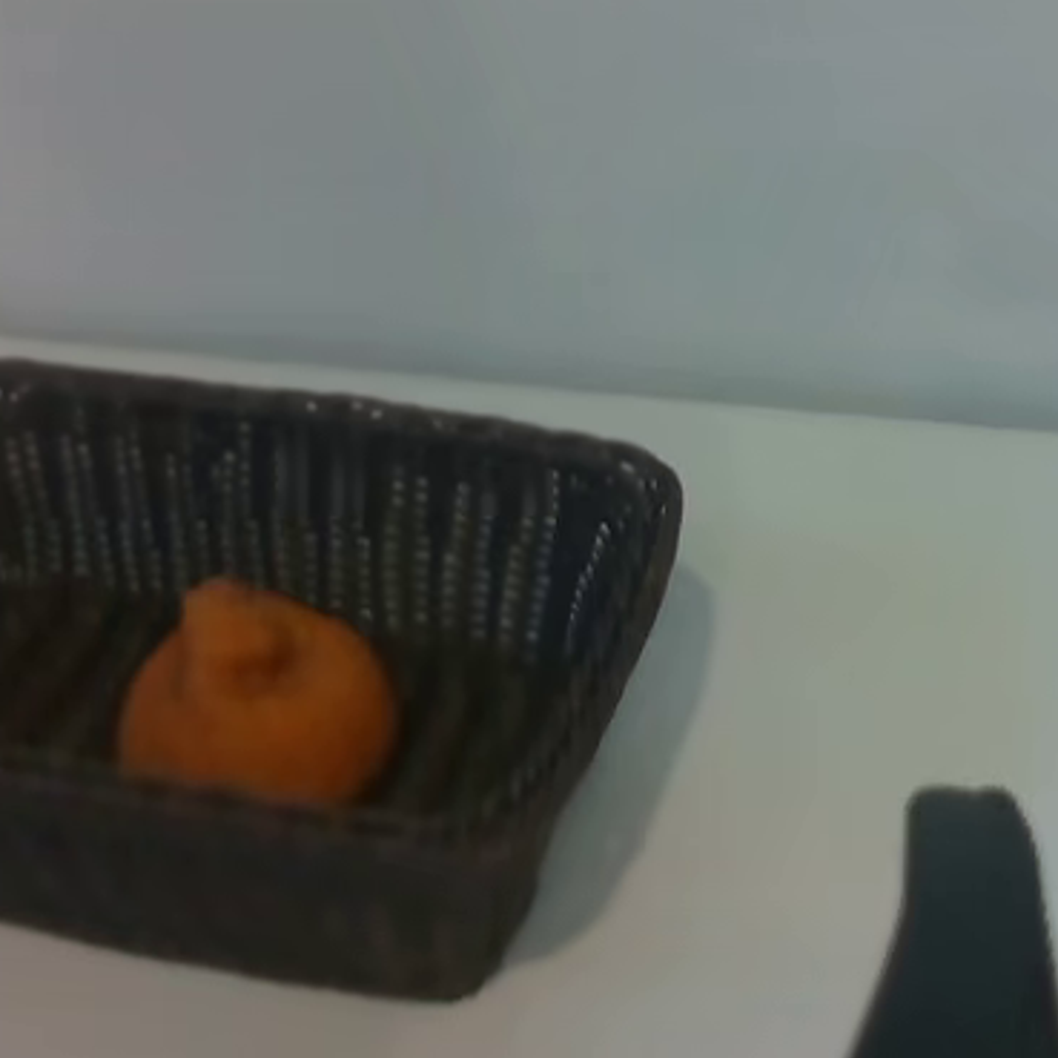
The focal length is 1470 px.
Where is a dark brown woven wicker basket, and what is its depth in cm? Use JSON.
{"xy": [21, 514], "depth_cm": 56.0}
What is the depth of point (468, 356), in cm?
70.9
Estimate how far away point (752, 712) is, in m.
0.544
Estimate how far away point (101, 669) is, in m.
0.536
